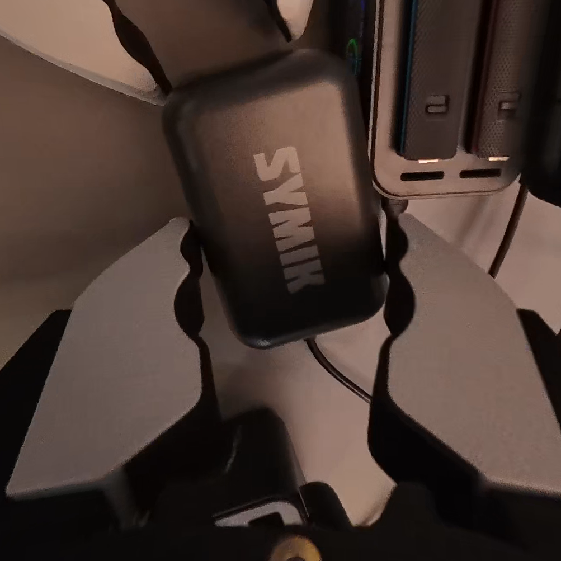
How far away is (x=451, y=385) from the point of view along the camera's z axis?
7.6 cm

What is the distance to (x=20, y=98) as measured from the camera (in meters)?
0.145

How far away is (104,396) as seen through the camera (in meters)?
0.076

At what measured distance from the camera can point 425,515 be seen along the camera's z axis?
0.193 ft

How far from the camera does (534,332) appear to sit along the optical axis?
8.5cm
